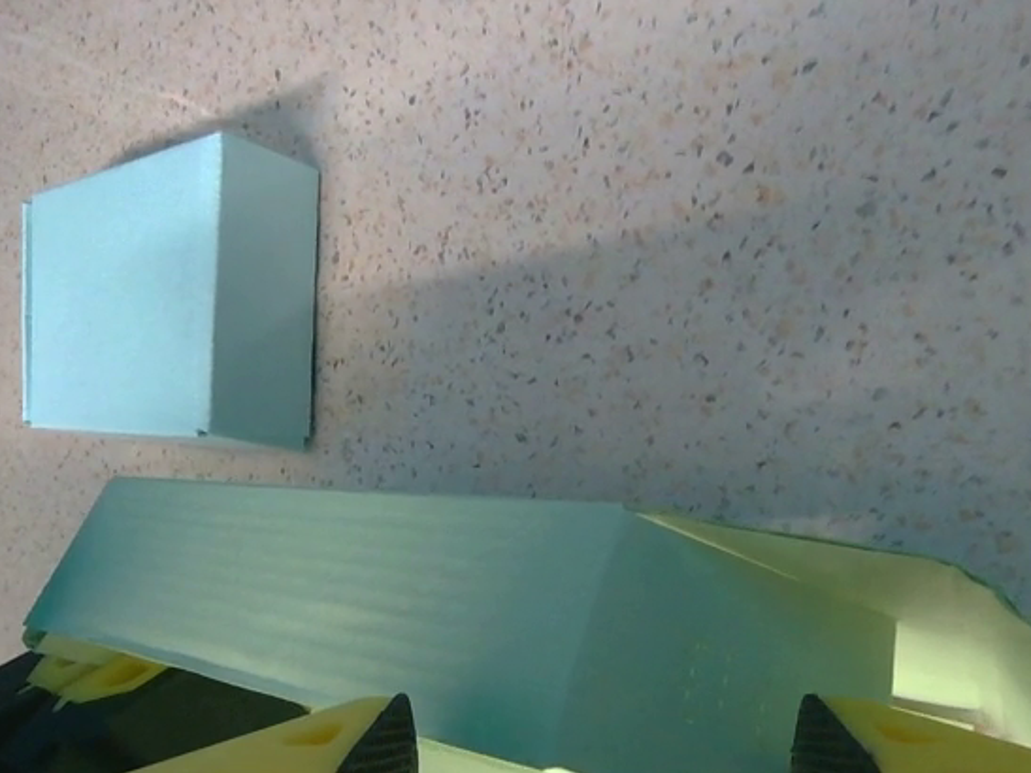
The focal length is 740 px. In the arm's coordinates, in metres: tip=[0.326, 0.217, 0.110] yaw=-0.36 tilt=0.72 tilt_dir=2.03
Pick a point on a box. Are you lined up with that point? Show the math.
Box: pixel (170, 263)
Spot straight below the gripper: (633, 718)
Error right in the image: about -0.215 m
Error up in the image: about 0.108 m
Image right, in the arm's axes = (cos(yaw), sin(yaw)) = (cos(-0.36), sin(-0.36)) = (0.936, -0.352)
Image up, in the arm's axes = (-sin(yaw), cos(yaw)) = (0.352, 0.936)
Move = error right * image right + error up * image up = -0.215 * (0.936, -0.352) + 0.108 * (0.352, 0.936) = (-0.163, 0.177) m
New position = tip + move = (0.326, 0.217) + (-0.163, 0.177) = (0.163, 0.394) m
Distance to move = sqrt((-0.163)^2 + 0.177^2) = 0.241 m
Lined up (within 0.02 m)? 0.241 >= 0.02, so no
